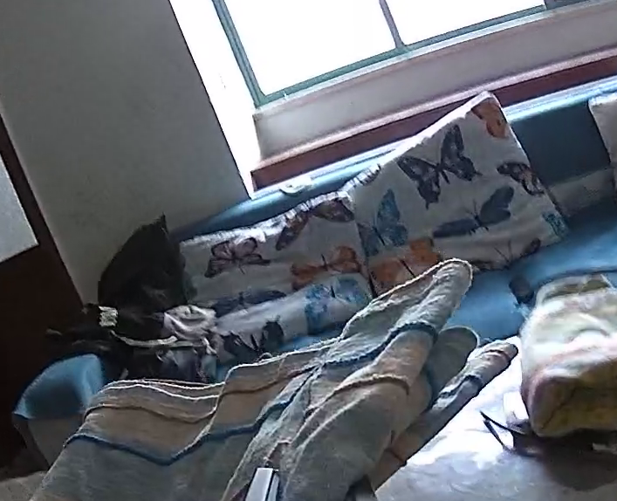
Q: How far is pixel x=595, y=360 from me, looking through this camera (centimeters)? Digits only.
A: 42.3
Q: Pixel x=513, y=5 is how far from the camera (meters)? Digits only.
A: 2.708
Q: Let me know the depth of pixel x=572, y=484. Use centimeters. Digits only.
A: 38.4
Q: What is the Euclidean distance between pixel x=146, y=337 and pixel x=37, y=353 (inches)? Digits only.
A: 48.8
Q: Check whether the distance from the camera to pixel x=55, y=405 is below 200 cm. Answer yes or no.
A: yes
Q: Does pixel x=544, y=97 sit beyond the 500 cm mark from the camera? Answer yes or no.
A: no
